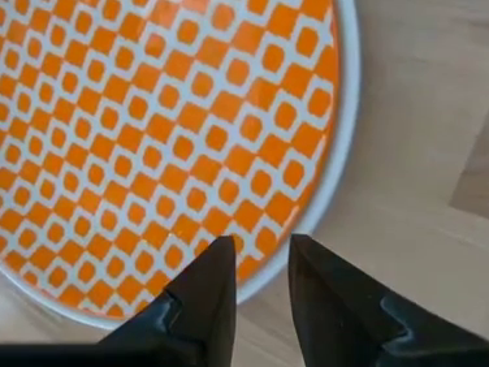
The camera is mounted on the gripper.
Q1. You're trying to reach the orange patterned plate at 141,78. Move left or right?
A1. left

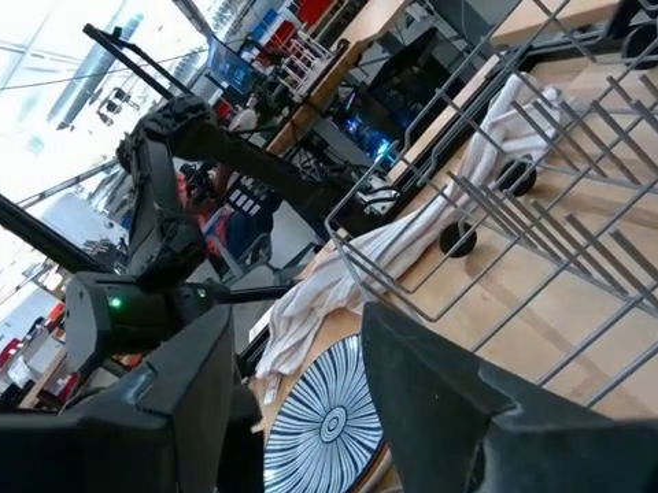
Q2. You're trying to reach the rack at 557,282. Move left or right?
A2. right

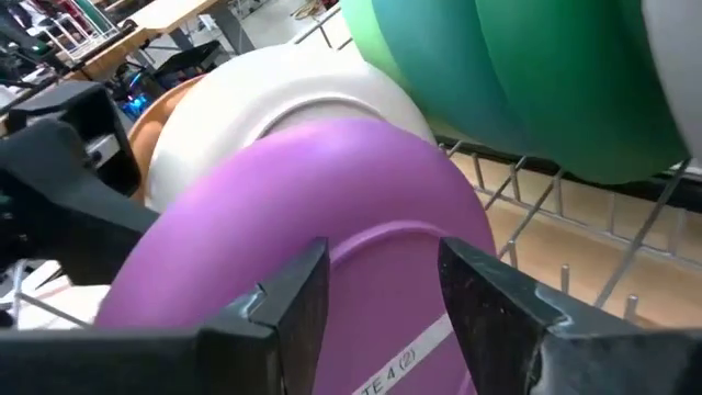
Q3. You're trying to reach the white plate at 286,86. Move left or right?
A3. left

